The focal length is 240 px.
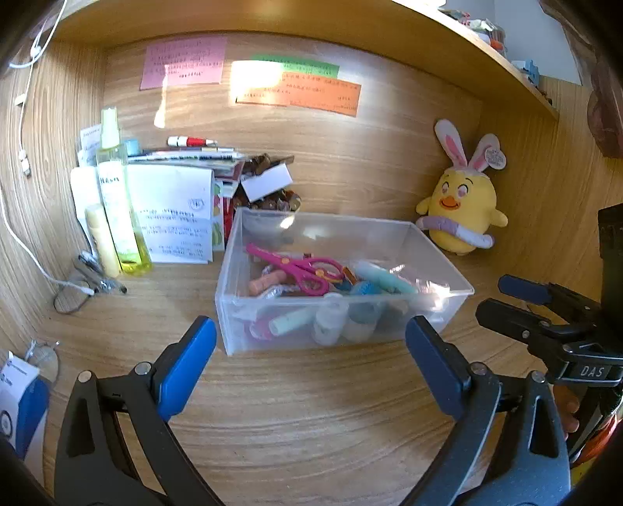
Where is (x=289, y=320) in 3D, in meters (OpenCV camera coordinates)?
(-0.018, 0.054, 0.187)

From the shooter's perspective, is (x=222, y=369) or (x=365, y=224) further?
(x=365, y=224)

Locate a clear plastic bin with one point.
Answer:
[241, 249]

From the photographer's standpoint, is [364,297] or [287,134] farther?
[287,134]

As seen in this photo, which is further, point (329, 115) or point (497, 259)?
point (497, 259)

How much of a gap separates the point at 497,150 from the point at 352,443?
55.6 centimetres

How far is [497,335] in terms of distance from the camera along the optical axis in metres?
0.255

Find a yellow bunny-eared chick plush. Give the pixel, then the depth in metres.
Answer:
[461, 210], 0.372 metres

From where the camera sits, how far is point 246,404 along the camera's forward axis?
0.541 ft

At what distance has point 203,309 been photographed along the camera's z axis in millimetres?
243

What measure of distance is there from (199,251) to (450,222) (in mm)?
409

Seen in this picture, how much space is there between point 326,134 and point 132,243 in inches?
13.63

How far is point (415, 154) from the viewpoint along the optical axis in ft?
1.421

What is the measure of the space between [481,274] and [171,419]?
1.718 ft

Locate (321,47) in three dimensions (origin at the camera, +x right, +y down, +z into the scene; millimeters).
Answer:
(16, -338, 287)

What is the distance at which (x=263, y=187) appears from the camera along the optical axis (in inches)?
13.25

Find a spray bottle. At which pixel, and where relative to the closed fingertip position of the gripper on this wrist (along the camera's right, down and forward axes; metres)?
(117, 202), offset (-0.217, -0.091, 0.067)

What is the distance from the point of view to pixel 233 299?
16.4cm

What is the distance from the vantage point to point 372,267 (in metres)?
0.248

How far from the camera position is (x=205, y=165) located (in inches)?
9.55
